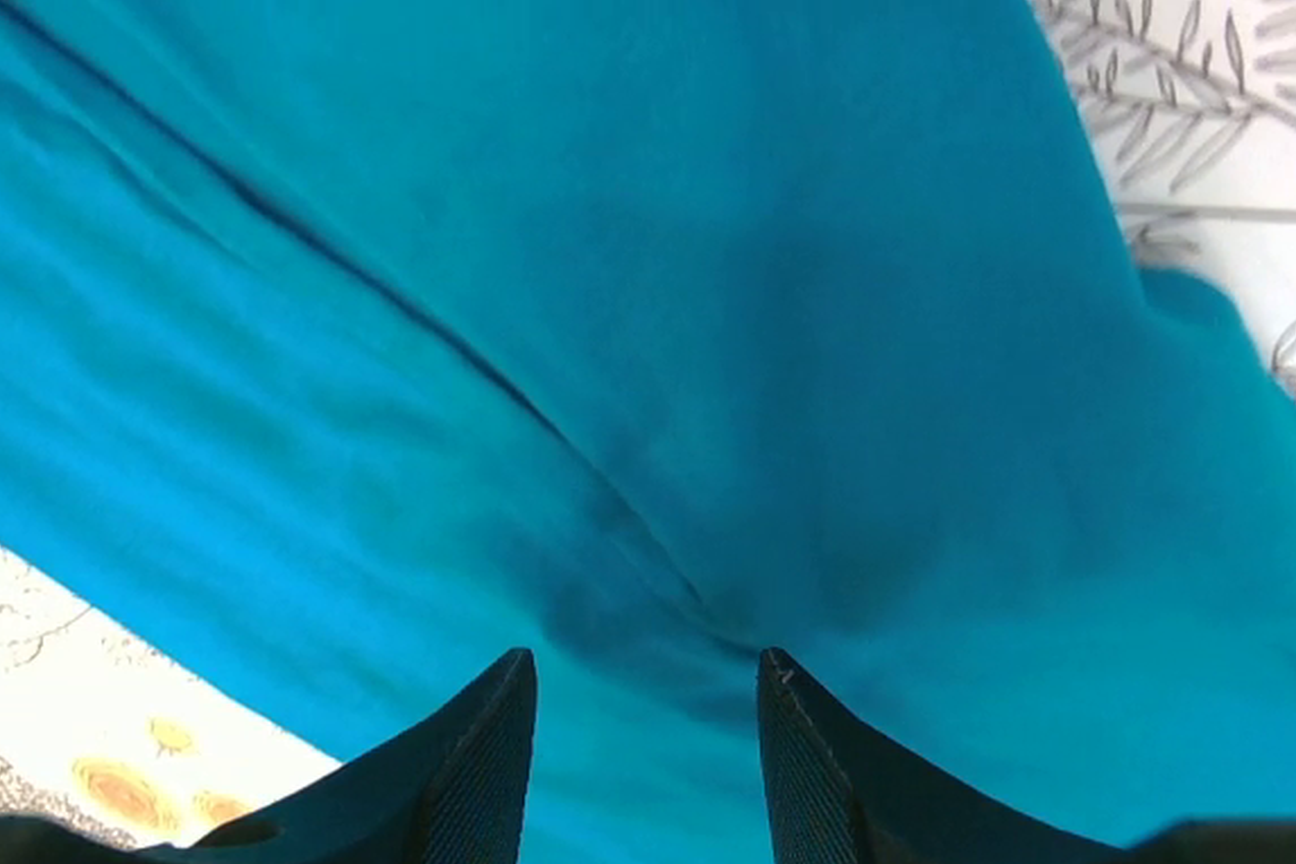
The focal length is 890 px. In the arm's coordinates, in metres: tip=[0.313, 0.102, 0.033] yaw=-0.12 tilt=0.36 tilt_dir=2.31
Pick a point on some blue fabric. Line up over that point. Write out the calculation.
Blue fabric: pixel (387, 342)
Going straight down, the gripper lands at: (663, 619)
Gap right in the picture ≈ -0.047 m
Gap up in the picture ≈ 0.047 m
Picture right, in the arm's axes = (cos(yaw), sin(yaw)) = (cos(-0.12), sin(-0.12)) = (0.993, -0.120)
Picture up, in the arm's axes = (-sin(yaw), cos(yaw)) = (0.120, 0.993)
Move = gap right × picture right + gap up × picture up = -0.047 × (0.993, -0.120) + 0.047 × (0.120, 0.993) = (-0.041, 0.052) m
Goal = tip + move = (0.313, 0.102) + (-0.041, 0.052) = (0.272, 0.154) m
Length of the move = √((-0.041)² + 0.052²) = 0.066 m
Already lined up (within 0.02 m)? 0.066 ≥ 0.02, so no
